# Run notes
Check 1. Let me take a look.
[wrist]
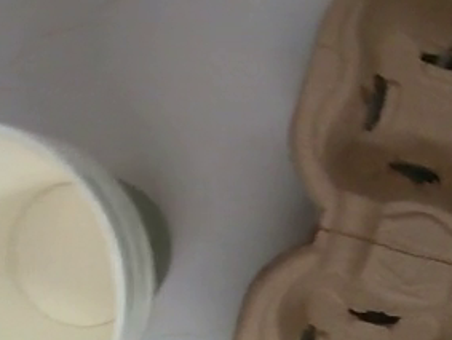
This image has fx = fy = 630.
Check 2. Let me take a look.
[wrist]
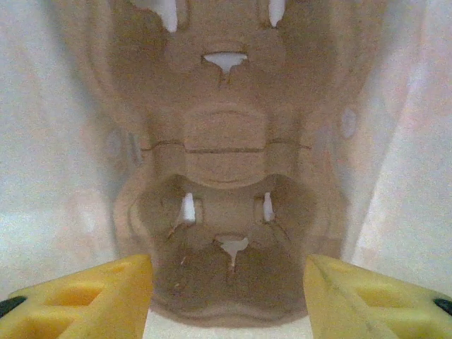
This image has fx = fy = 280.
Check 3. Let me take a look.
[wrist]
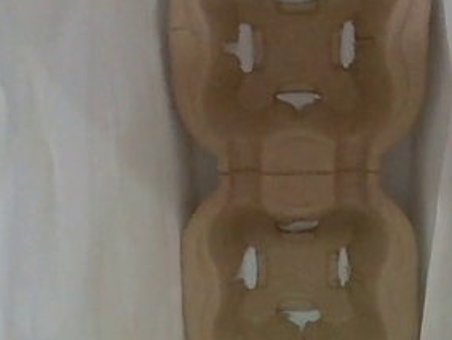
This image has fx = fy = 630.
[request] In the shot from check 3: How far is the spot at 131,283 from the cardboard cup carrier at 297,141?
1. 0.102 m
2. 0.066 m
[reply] 1. 0.102 m
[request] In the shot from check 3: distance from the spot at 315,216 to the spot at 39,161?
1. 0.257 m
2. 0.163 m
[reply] 2. 0.163 m
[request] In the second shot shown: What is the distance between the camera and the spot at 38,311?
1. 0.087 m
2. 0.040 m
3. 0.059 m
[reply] 3. 0.059 m
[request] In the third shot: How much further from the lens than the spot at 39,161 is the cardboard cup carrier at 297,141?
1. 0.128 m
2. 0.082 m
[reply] 1. 0.128 m
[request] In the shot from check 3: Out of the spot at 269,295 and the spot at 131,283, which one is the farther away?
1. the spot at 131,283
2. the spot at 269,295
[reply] 2. the spot at 269,295
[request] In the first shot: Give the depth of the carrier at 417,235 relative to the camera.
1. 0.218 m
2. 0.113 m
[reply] 1. 0.218 m
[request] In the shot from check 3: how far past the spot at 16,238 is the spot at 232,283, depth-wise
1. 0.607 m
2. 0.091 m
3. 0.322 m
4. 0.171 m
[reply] 4. 0.171 m
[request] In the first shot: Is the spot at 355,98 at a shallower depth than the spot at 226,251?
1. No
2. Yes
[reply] 2. Yes
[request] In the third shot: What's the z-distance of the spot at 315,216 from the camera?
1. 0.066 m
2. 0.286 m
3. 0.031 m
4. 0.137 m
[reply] 2. 0.286 m
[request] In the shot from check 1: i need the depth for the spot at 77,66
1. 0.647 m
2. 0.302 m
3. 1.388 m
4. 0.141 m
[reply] 2. 0.302 m
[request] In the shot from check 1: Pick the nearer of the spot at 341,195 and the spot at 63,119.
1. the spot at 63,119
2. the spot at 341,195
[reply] 2. the spot at 341,195
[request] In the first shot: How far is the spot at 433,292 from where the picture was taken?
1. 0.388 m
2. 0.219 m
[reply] 2. 0.219 m
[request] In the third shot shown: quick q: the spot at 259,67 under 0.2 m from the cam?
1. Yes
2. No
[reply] 2. No
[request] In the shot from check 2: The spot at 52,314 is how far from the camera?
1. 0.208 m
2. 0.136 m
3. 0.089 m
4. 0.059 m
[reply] 4. 0.059 m
